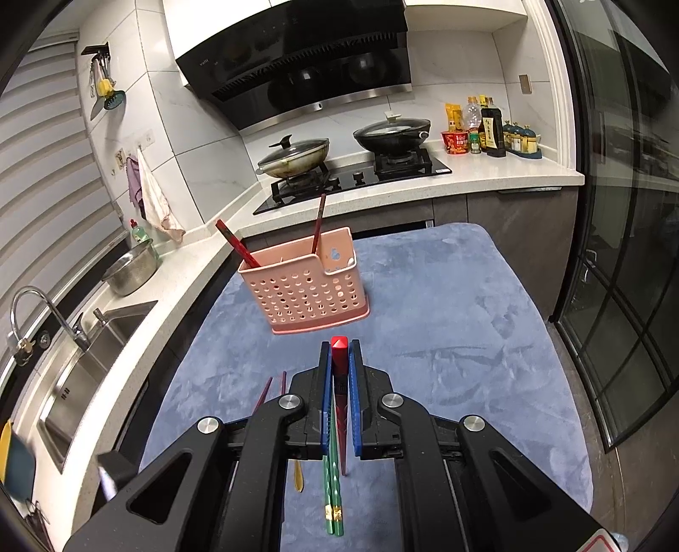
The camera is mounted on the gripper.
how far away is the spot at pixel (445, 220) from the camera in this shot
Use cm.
approx. 81.2 cm
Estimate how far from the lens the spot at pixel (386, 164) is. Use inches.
approx. 37.4 in
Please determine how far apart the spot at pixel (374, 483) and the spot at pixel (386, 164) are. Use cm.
approx. 101.0 cm
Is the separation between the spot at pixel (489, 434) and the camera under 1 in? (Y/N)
N
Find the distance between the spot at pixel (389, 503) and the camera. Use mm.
approx. 213 mm
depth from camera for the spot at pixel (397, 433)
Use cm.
approx. 6.6 cm
